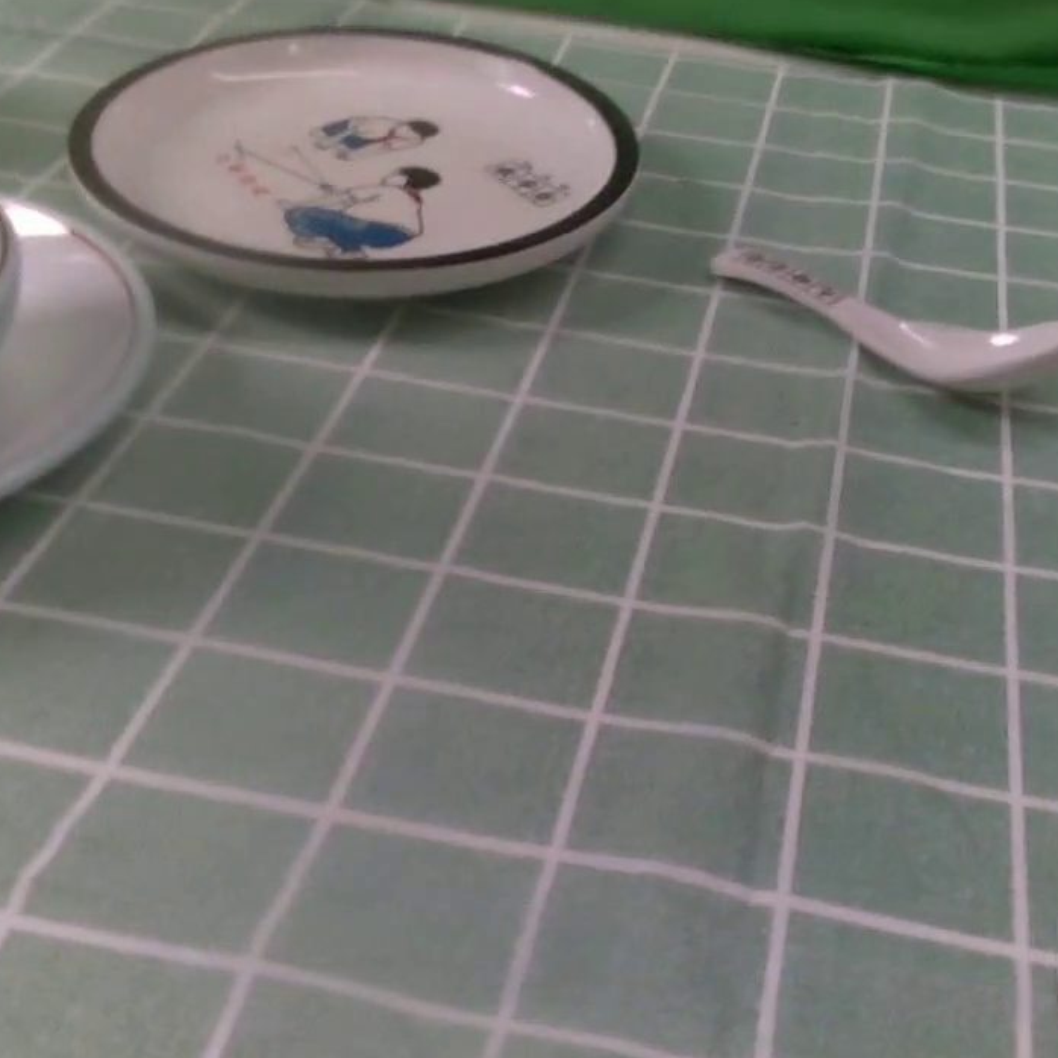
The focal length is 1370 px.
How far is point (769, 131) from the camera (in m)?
0.563
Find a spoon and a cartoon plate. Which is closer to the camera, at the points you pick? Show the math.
Spoon: pixel (964, 359), depth ~ 41.7 cm
Cartoon plate: pixel (337, 162), depth ~ 49.5 cm
Compare the depths: 41.7 < 49.5
Closer to the camera: spoon
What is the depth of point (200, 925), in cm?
26.4
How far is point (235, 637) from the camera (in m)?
0.323
